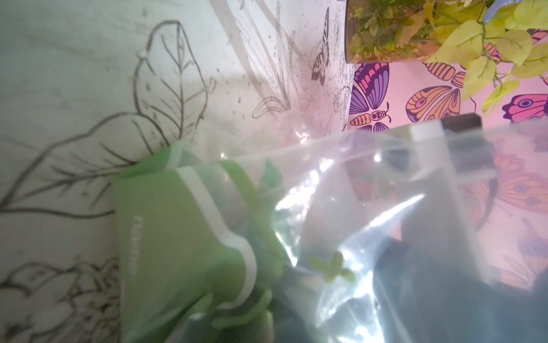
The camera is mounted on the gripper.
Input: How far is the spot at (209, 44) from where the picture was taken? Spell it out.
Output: eight centimetres
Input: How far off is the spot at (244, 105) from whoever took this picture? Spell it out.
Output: eleven centimetres
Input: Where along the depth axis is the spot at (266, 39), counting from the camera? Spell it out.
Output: twelve centimetres
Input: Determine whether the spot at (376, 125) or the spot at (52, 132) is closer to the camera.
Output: the spot at (52, 132)
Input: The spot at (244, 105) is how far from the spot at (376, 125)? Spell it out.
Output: fifty-six centimetres
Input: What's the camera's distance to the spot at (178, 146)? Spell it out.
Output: seven centimetres
